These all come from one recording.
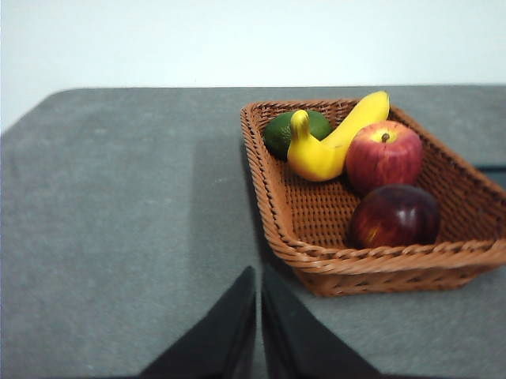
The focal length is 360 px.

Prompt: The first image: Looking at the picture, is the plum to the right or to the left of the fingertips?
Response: right

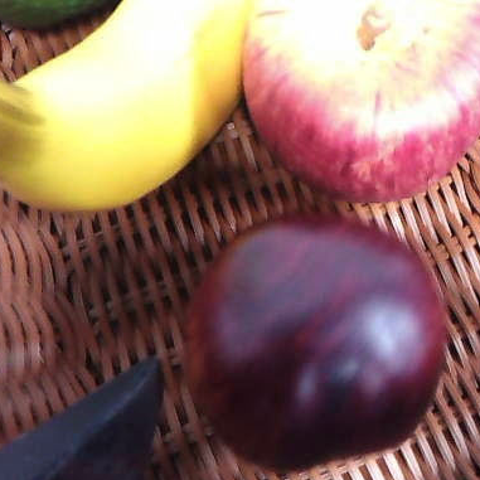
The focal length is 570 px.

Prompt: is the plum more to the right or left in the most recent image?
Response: right

